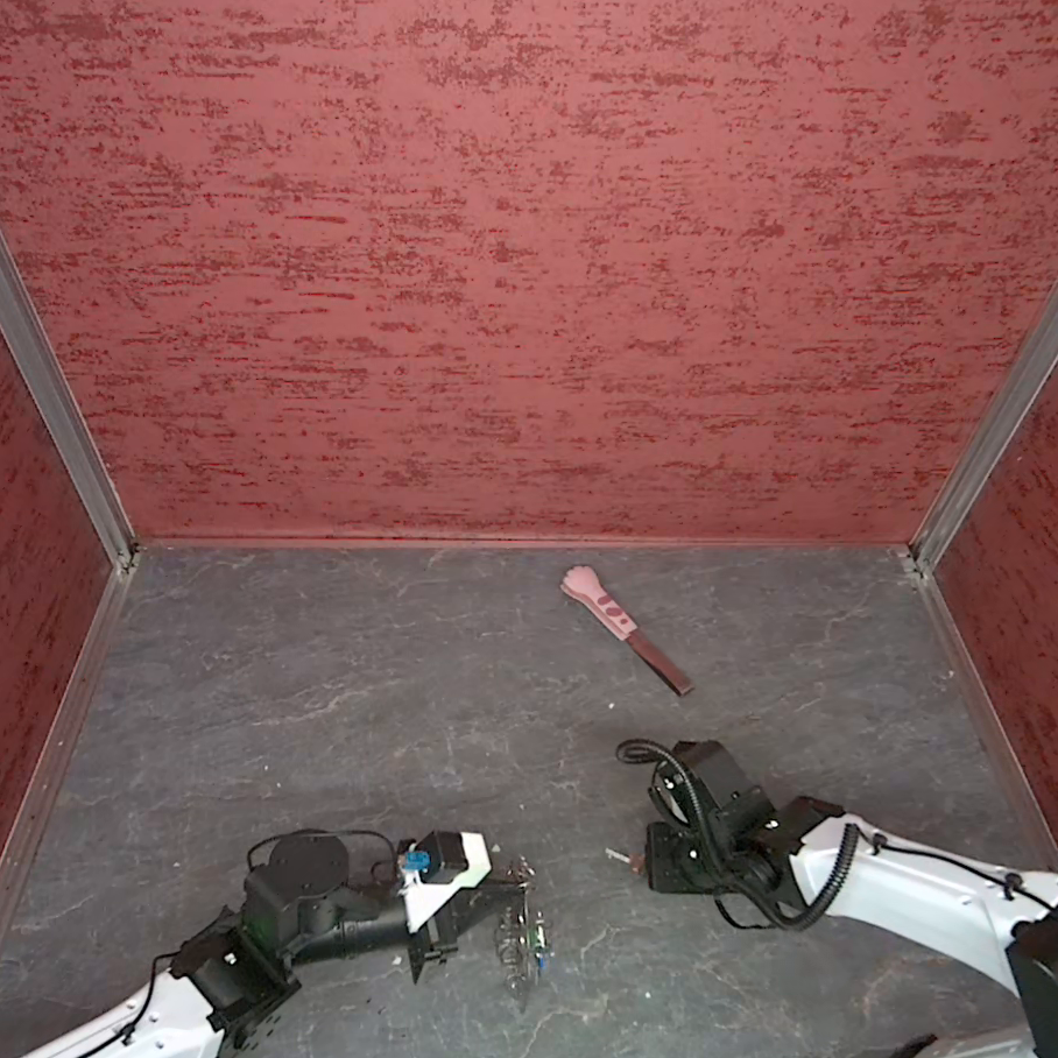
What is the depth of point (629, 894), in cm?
90.6
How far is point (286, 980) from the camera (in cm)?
62.2
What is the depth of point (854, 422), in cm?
111.1
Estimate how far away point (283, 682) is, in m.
1.083
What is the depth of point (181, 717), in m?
1.045
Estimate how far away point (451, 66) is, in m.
0.788
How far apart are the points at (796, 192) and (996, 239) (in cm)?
24.0
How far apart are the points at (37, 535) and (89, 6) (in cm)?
57.1
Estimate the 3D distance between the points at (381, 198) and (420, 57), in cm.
13.6
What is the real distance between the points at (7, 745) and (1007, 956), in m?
1.002
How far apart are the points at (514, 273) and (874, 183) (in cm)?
38.3
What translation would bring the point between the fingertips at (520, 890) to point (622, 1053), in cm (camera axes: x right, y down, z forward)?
10.1, 18.1, 8.1
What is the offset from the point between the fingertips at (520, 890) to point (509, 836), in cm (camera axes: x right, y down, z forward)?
-0.3, 0.9, 22.4
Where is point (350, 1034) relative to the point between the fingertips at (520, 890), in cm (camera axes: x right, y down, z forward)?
-16.1, 16.8, 9.4
